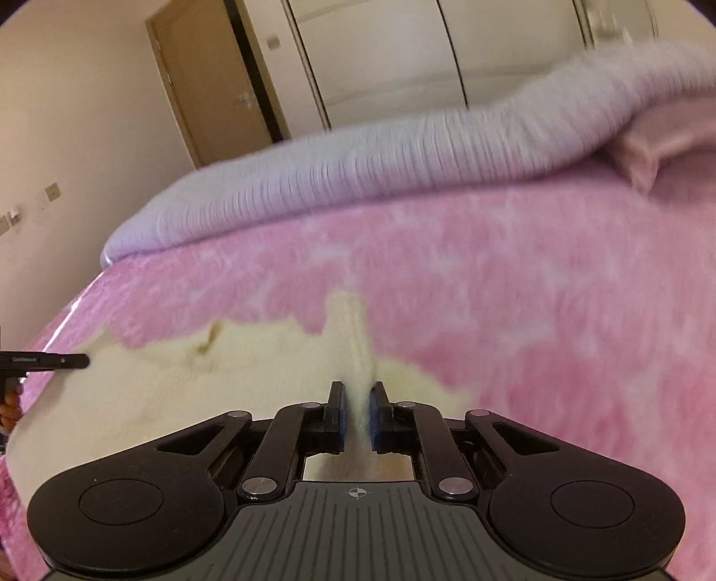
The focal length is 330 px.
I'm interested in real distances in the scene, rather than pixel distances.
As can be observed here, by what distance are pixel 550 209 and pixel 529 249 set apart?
12.1 cm

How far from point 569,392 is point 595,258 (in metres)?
0.19

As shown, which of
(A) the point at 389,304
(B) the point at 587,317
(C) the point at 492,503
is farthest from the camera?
(A) the point at 389,304

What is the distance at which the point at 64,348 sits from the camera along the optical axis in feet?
1.78

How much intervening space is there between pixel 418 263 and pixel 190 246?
2.106 feet

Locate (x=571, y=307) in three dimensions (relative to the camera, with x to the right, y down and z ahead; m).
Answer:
(0.203, -0.004, 0.257)

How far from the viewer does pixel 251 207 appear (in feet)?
2.34

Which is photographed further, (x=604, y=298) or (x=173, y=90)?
(x=173, y=90)

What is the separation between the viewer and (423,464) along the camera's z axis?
0.224 feet

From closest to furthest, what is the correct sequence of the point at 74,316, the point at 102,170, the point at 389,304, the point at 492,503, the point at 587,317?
1. the point at 492,503
2. the point at 587,317
3. the point at 389,304
4. the point at 74,316
5. the point at 102,170

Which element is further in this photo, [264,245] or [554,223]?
[264,245]

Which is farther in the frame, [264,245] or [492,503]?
[264,245]

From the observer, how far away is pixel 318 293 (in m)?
0.42

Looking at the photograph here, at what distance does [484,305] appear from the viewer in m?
0.30

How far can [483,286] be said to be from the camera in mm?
324

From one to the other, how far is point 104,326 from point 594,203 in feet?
2.94

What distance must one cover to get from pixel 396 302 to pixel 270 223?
0.48 metres

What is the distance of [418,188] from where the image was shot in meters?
0.59

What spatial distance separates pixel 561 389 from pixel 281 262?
447 millimetres

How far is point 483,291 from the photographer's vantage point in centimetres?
31.9

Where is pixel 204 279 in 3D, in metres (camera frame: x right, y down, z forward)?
(-0.265, -0.059, 0.585)

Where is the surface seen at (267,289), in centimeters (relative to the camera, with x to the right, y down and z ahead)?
(-11.4, -3.2, 47.0)

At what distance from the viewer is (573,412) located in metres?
0.18
